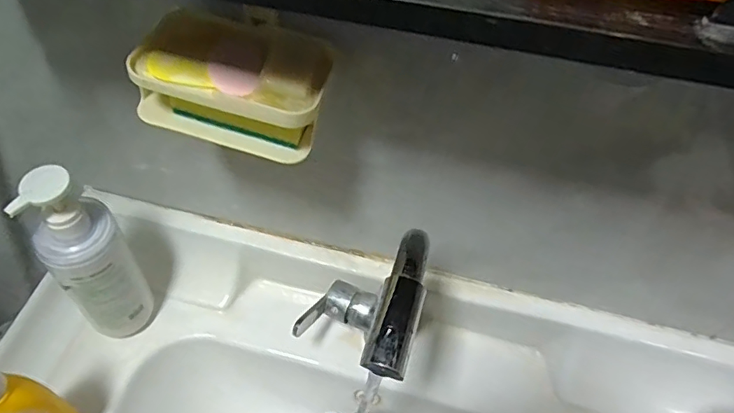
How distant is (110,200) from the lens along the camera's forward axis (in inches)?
25.48

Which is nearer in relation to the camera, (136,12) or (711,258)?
(136,12)

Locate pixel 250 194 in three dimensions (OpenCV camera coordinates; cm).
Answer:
(-13.6, -1.3, 58.9)

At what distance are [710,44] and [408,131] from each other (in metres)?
0.261

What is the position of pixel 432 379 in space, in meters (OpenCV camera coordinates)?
(0.072, 0.198, 0.598)

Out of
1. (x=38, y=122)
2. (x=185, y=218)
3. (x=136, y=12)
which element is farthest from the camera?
(x=185, y=218)

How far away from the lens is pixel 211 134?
0.378m

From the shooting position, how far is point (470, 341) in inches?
24.29

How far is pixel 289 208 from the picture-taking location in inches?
23.45

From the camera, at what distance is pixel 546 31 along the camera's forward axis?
242mm

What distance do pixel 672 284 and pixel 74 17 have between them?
2.050 ft

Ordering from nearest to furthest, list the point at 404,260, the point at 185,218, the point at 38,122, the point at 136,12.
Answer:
the point at 404,260 → the point at 136,12 → the point at 38,122 → the point at 185,218

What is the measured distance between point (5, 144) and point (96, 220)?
0.221 m

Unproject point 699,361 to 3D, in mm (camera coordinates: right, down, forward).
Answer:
(337, 162, 577)

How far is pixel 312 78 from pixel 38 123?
1.212 feet

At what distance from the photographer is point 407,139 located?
0.479 metres

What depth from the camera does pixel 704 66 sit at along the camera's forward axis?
235mm

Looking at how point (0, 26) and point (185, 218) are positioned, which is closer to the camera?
point (0, 26)

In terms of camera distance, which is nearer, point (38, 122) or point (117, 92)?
point (117, 92)

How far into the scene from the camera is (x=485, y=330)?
0.645 metres

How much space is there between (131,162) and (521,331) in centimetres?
50.0

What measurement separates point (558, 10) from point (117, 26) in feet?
1.153

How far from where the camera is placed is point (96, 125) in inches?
21.17
